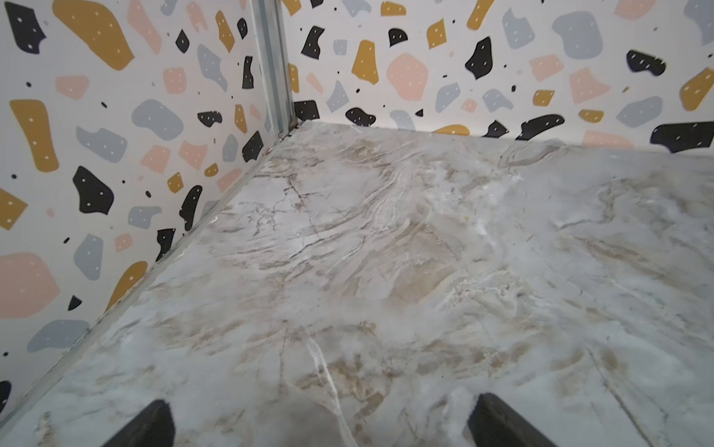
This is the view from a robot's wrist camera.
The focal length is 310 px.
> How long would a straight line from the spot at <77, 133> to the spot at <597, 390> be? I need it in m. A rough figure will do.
0.41
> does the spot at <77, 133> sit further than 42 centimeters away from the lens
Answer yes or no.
No
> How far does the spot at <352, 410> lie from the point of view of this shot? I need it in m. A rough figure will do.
0.18
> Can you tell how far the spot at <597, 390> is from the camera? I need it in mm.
189
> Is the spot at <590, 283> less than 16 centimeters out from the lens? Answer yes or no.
No
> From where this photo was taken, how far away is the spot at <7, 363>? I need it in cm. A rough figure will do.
20
